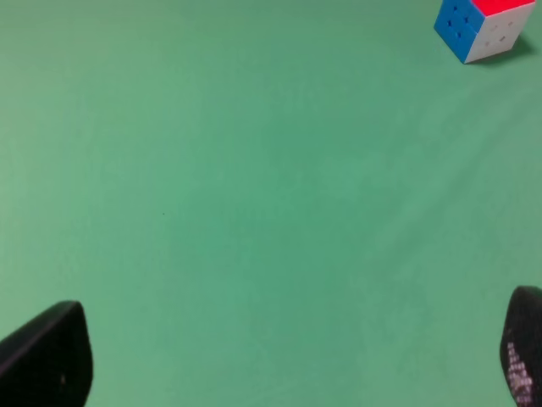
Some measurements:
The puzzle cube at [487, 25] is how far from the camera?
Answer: That's 0.464 m.
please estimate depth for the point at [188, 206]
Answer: Depth: 0.405 m.
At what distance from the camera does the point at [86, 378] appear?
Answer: The point at [86, 378] sits about 0.103 m away.
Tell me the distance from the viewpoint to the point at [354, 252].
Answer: About 0.388 m.
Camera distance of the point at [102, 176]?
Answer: Looks like 0.417 m.
